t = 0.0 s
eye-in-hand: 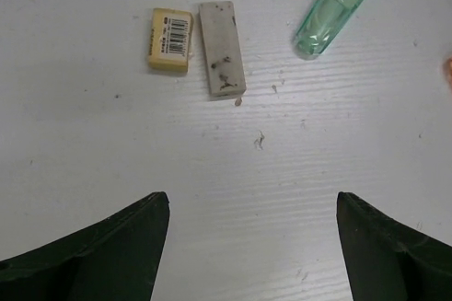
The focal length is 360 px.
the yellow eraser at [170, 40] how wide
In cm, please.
2.2
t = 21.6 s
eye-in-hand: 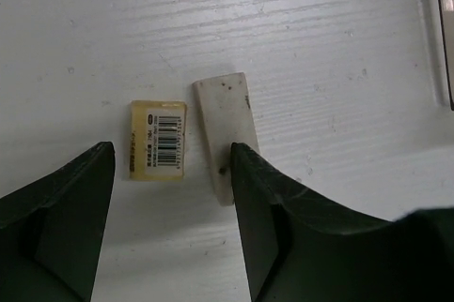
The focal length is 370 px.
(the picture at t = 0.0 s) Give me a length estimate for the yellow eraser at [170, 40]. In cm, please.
3.4
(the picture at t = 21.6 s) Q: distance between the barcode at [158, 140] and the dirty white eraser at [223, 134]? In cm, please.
2.7
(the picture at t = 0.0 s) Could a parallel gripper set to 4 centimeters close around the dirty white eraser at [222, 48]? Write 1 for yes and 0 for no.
1
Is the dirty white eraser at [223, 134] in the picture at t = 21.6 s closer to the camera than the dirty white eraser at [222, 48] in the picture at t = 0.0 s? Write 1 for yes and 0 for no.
1
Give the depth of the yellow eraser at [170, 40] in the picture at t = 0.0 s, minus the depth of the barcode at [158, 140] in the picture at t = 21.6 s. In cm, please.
5.7
